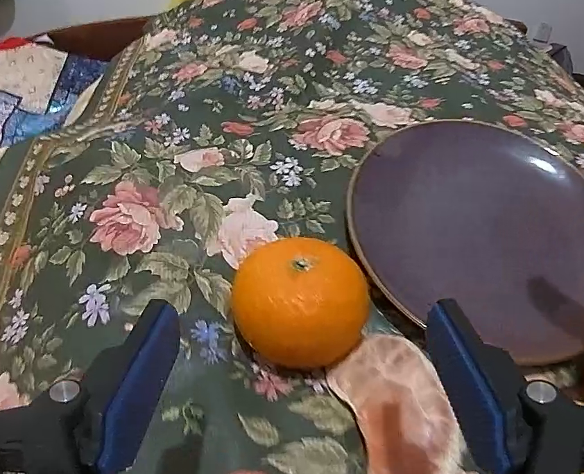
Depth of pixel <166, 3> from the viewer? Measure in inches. Its depth is about 50.8 inches.
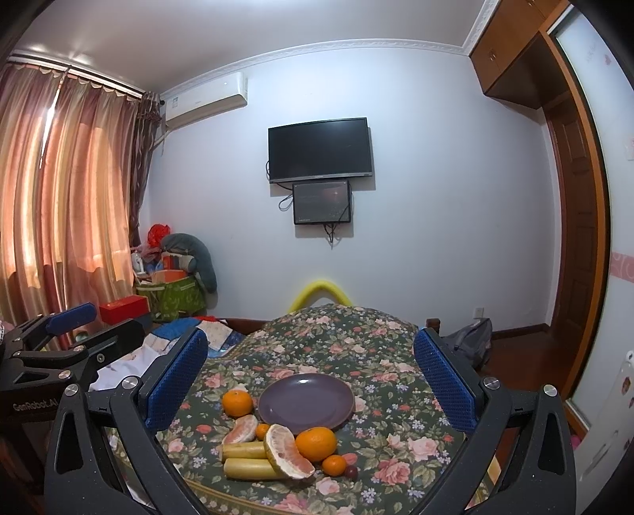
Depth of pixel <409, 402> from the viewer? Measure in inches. Its depth is about 16.9 inches.
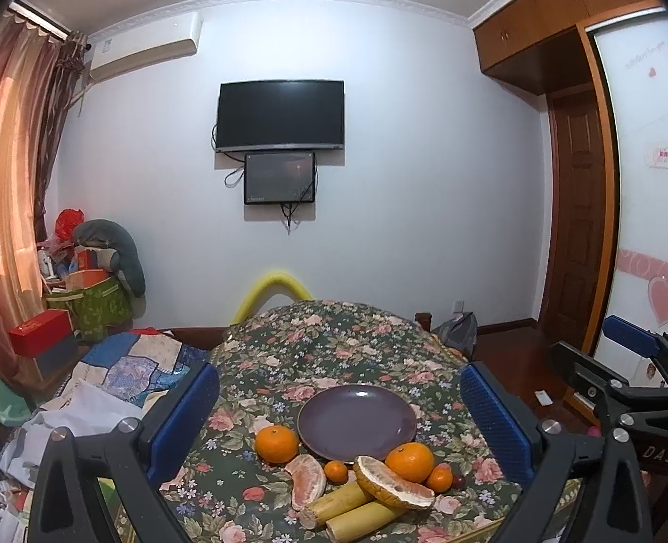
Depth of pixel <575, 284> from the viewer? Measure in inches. Its depth is about 63.2 inches.
